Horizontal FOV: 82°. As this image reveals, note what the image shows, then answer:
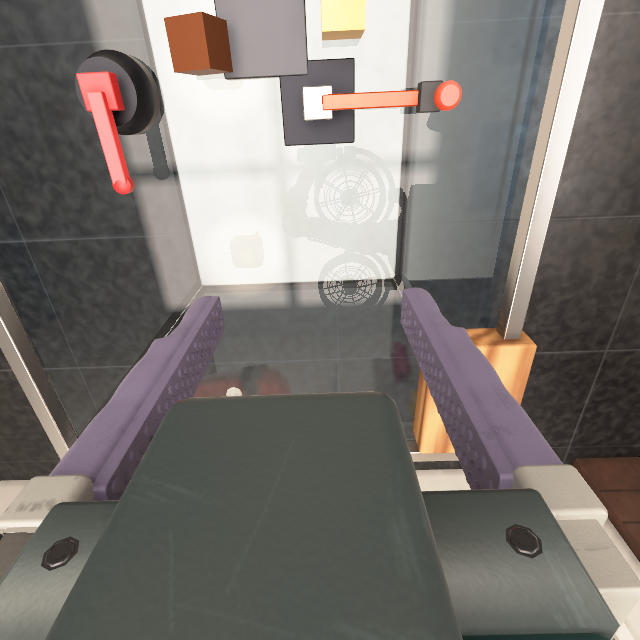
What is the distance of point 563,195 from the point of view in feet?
4.389

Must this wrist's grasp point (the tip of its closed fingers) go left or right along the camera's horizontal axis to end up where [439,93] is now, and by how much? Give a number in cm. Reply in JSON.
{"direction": "right", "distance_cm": 13.2}

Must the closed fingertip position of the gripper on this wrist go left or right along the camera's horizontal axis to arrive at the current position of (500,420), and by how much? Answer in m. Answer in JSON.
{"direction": "right", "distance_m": 0.047}

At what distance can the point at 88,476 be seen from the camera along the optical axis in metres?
0.078

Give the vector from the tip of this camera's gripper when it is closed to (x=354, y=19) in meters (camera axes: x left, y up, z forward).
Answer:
(-0.039, 0.305, 0.214)

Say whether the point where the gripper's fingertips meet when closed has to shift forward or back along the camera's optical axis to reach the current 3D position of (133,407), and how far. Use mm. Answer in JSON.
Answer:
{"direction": "back", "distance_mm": 70}

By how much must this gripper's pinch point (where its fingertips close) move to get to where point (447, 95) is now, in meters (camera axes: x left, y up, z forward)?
(-0.140, 0.235, 0.227)

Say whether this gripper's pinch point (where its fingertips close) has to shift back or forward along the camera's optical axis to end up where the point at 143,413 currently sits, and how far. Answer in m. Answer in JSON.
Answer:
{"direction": "back", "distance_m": 0.072}

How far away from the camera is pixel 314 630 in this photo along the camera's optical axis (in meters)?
0.026

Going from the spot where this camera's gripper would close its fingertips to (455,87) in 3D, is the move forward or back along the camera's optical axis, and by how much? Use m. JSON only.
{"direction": "forward", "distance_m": 0.224}

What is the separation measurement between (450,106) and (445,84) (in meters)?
0.022

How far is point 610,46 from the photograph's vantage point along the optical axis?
1.129 meters

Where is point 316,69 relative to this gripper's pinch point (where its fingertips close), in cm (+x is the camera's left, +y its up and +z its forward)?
(0.0, 29.0, 26.8)

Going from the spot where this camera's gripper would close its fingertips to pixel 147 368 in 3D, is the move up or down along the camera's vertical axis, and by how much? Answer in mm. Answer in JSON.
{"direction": "down", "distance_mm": 20}

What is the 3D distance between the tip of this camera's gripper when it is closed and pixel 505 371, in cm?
51.6

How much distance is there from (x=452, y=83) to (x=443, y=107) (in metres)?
0.023

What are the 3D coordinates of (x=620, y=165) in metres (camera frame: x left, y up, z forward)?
(-1.047, 0.538, 1.289)

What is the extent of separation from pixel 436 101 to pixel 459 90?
0.080 feet

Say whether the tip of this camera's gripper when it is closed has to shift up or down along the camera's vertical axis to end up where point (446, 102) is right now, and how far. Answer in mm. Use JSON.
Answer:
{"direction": "up", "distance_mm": 230}

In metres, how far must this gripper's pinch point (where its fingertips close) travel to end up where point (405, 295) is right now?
0.042
